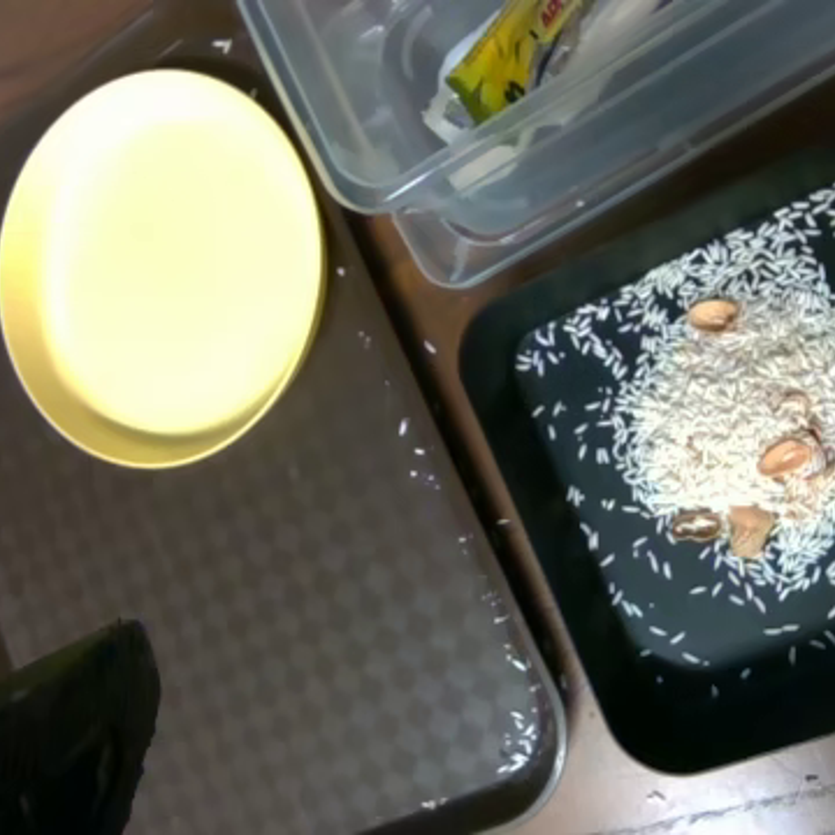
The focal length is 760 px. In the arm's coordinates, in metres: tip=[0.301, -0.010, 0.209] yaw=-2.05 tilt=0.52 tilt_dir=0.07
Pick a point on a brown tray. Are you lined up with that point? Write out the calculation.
Brown tray: at (362, 710)
Where the gripper would land: (674, 507)
Offset right in the picture ≈ -0.140 m
Offset up in the picture ≈ -0.099 m
Picture right, in the arm's axes = (cos(yaw), sin(yaw)) = (cos(-2.05), sin(-2.05)) = (-0.461, -0.887)
Picture up, in the arm's axes = (-sin(yaw), cos(yaw)) = (0.887, -0.461)
Move = offset right * picture right + offset up * picture up = -0.140 * (-0.461, -0.887) + (-0.099) * (0.887, -0.461) = (-0.023, 0.170) m
Goal = tip + move = (0.301, -0.010) + (-0.023, 0.170) = (0.278, 0.160) m
Length of the move = sqrt((-0.023)^2 + 0.170^2) = 0.172 m
Lined up (within 0.02 m)? 0.172 >= 0.02, so no
